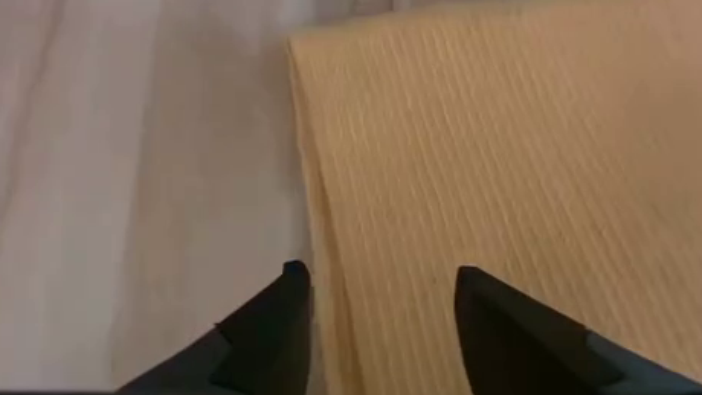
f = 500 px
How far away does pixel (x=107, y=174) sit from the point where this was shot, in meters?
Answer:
Roughly 0.157 meters.
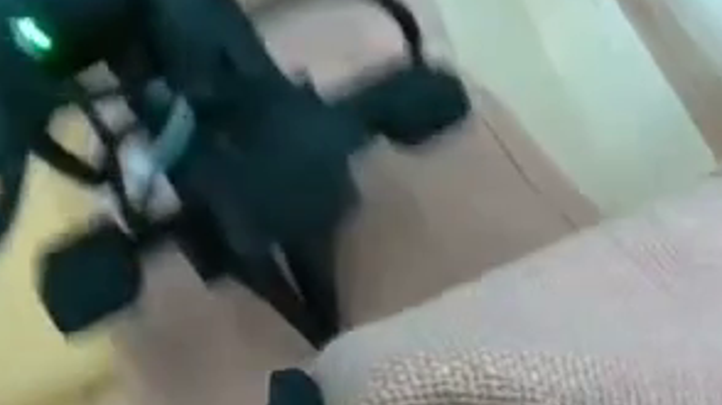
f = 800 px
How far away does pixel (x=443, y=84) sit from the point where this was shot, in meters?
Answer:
Roughly 0.341 meters.
